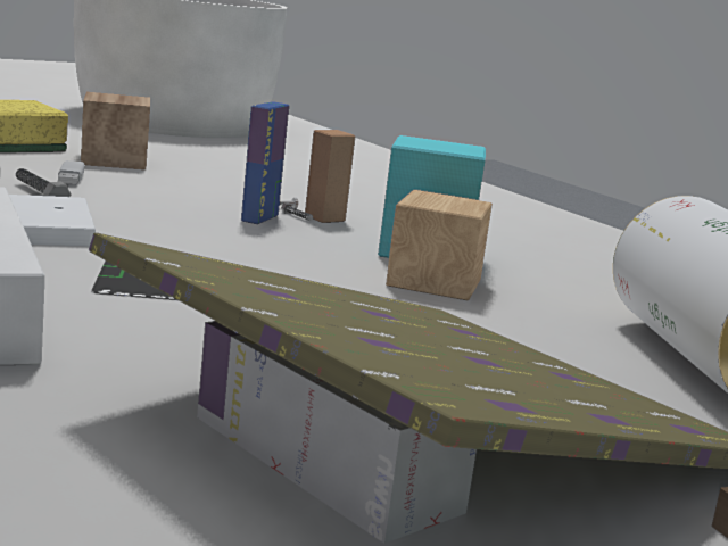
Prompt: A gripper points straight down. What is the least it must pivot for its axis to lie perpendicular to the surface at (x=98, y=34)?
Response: ~87 degrees

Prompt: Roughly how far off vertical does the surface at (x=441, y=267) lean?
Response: ~0 degrees

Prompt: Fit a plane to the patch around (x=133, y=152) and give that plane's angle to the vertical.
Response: ~0 degrees

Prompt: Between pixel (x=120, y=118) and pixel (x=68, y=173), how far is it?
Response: ~7.3 cm

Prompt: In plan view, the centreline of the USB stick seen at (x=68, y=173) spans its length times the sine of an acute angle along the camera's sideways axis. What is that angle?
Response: ~11 degrees

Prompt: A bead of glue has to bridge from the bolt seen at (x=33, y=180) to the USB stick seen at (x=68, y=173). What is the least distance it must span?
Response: ~1.5 cm

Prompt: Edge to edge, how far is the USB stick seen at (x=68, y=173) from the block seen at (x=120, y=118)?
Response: ~2.8 cm

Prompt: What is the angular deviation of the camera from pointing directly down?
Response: ~74 degrees

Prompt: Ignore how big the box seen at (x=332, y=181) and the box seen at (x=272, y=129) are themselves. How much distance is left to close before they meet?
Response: ~1.8 cm

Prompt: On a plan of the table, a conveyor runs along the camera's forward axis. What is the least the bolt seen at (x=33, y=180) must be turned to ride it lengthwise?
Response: ~41 degrees

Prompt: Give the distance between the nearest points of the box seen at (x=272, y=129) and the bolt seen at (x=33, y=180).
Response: ~9.9 cm

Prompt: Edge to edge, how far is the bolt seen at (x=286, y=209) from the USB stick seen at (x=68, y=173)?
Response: ~12.8 cm

